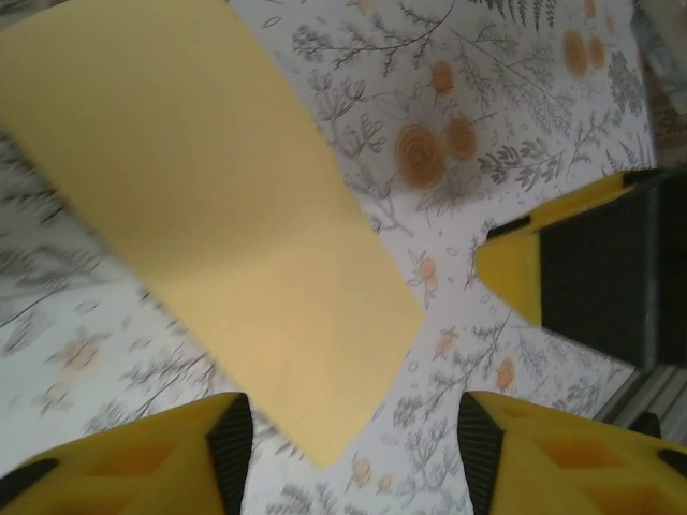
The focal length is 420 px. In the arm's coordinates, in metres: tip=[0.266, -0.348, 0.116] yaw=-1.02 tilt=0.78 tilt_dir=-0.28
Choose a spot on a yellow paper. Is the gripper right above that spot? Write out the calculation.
Yellow paper: pixel (148, 106)
Going straight down, the gripper lands at: (213, 350)
Error right in the picture ≈ -0.026 m
Error up in the picture ≈ 0.098 m
Picture right, in the arm's axes = (cos(yaw), sin(yaw)) = (cos(-1.02), sin(-1.02)) = (0.523, -0.852)
Picture up, in the arm's axes = (-sin(yaw), cos(yaw)) = (0.852, 0.523)
Move = error right × picture right + error up × picture up = -0.026 × (0.523, -0.852) + 0.098 × (0.852, 0.523) = (0.070, 0.073) m
Goal = tip + move = (0.266, -0.348) + (0.070, 0.073) = (0.336, -0.275) m
Length of the move = √(0.070² + 0.073²) = 0.101 m
Lined up (within 0.02 m)? 0.101 ≥ 0.02, so no
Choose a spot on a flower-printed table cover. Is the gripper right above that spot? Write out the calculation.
Flower-printed table cover: pixel (464, 112)
Going straight down, the gripper lands at: (213, 350)
Error right in the picture ≈ 0.160 m
Error up in the picture ≈ 0.136 m
Picture right, in the arm's axes = (cos(yaw), sin(yaw)) = (cos(-1.02), sin(-1.02)) = (0.523, -0.852)
Picture up, in the arm's axes = (-sin(yaw), cos(yaw)) = (0.852, 0.523)
Move = error right × picture right + error up × picture up = 0.160 × (0.523, -0.852) + 0.136 × (0.852, 0.523) = (0.200, -0.065) m
Goal = tip + move = (0.266, -0.348) + (0.200, -0.065) = (0.466, -0.413) m
Length of the move = √(0.200² + (-0.065)²) = 0.210 m
Lined up (within 0.02 m)? 0.210 ≥ 0.02, so no
